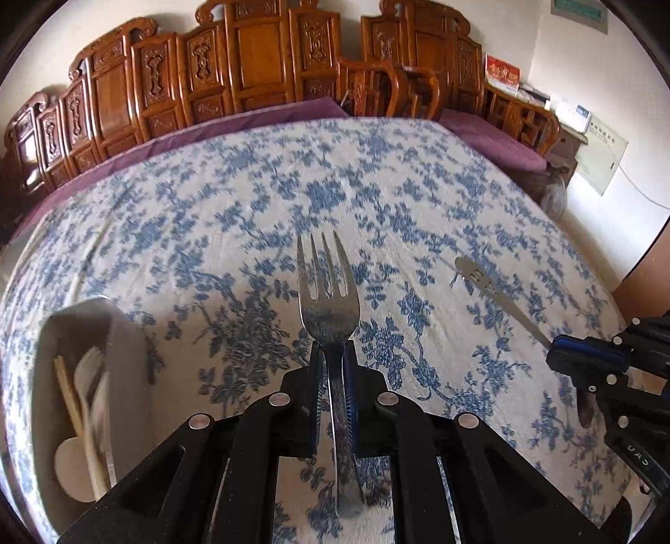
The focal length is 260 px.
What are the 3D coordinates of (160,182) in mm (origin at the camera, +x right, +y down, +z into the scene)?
(-286, -151, 342)

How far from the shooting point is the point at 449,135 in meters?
0.487

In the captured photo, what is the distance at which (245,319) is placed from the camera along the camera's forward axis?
0.653 feet

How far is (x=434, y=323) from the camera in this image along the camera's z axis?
0.201 metres

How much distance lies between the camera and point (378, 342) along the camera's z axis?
190 millimetres

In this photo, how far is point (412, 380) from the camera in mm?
171

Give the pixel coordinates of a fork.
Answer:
(328, 292)

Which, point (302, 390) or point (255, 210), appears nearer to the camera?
point (302, 390)

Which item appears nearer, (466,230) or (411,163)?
(466,230)

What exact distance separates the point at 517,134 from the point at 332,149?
1.111m

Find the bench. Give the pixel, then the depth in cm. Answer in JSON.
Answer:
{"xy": [482, 139], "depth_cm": 72.2}

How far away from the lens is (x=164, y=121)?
2.651ft

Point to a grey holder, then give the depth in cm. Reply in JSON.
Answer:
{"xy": [122, 377], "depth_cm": 12.2}

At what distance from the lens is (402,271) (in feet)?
0.767

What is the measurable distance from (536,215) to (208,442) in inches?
18.28

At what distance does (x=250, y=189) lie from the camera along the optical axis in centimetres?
31.3

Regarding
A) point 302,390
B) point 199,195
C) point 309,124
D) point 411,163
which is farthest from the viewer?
point 309,124

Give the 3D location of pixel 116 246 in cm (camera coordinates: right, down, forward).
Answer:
(-28.6, -3.7, 25.1)

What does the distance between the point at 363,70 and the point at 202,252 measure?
31.58 inches

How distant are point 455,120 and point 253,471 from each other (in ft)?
3.814
